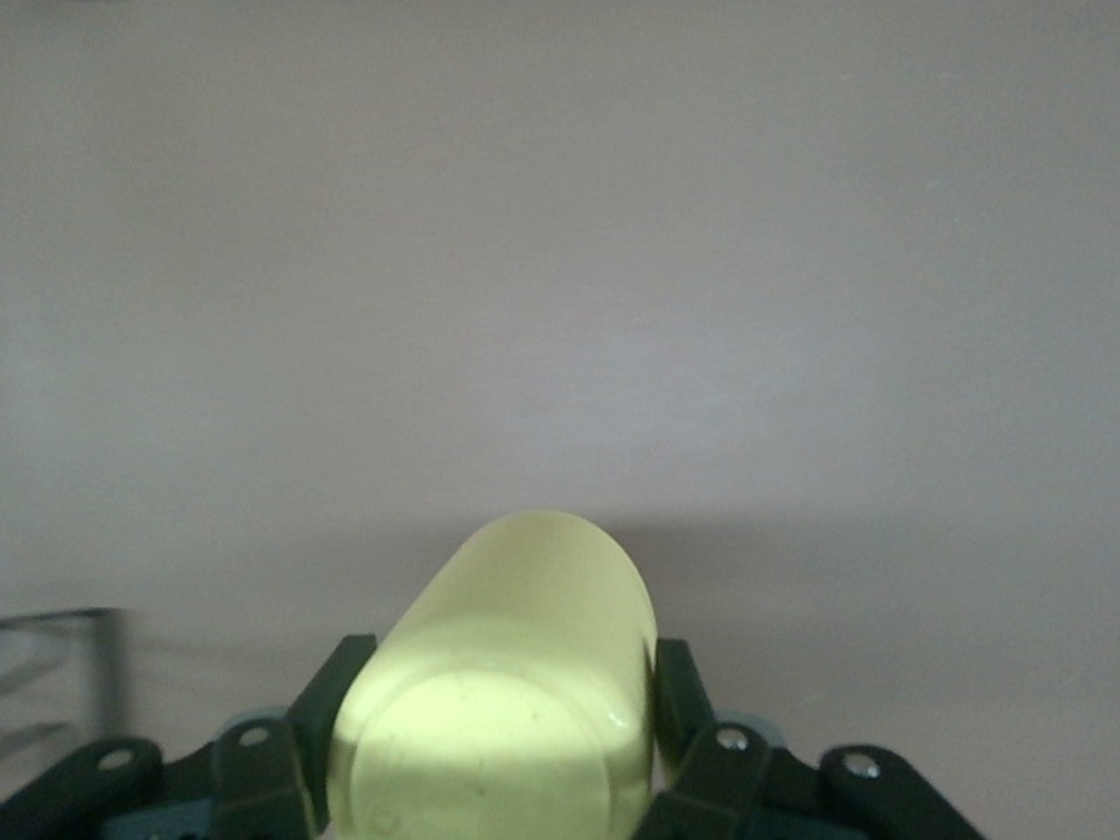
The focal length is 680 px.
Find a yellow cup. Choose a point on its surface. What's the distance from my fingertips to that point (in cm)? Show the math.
Where the fingertips would meet: at (519, 669), depth ~ 16.4 cm
Yellow cup: at (496, 721), depth ~ 11.8 cm
Forward = object depth - fingertip depth = 11.8 - 16.4 = -4.6 cm
Right of the fingertips ~ -0.1 cm
Down from the fingertips ~ -0.7 cm
Total distance = sqrt(forward**2 + right**2 + down**2) = sqrt((-4.6)**2 + (-0.1)**2 + (-0.7)**2) = 4.7 cm
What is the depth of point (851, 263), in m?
0.316
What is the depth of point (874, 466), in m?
0.310
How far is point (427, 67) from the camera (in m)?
0.342
